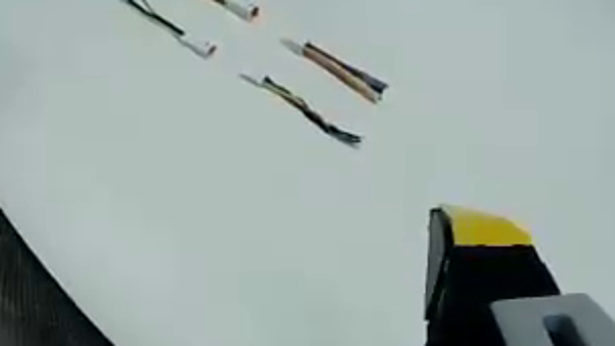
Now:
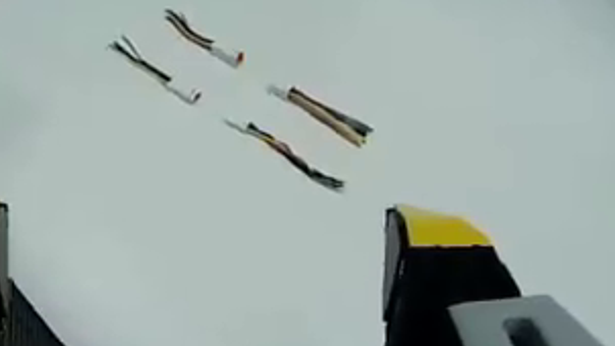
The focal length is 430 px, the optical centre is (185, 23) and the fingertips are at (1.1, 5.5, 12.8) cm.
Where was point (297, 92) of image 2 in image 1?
[312, 47]
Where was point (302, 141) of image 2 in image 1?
[318, 96]
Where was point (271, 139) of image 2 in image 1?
[287, 93]
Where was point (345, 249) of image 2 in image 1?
[363, 206]
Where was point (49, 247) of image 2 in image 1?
[54, 201]
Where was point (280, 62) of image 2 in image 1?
[293, 14]
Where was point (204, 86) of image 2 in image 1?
[218, 40]
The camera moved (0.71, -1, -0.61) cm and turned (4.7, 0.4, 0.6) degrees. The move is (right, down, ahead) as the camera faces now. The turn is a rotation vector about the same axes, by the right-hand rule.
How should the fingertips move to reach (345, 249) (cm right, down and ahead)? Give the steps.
Match in image 1: (363, 206)
Lens distortion: too large to triangulate
Depth ≈ 20.6 cm
Right of the camera ≈ 9.0 cm
Down from the camera ≈ 12.7 cm
From the fingertips = (right, down, depth) - fingertips = (9.0, 12.7, 20.6) - (1.1, 5.5, 12.8) = (7.9, 7.2, 7.8) cm
Between the fingers? no
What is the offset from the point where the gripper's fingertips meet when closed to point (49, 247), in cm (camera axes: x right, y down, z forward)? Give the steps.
Match in image 1: (54, 201)
Lens distortion: too large to triangulate
Depth ≈ 21.6 cm
Right of the camera ≈ -7.9 cm
Down from the camera ≈ 13.0 cm
From the fingertips = (right, down, depth) - fingertips = (-7.9, 13.0, 21.6) - (1.1, 5.5, 12.8) = (-9.0, 7.5, 8.8) cm
Between the fingers? no
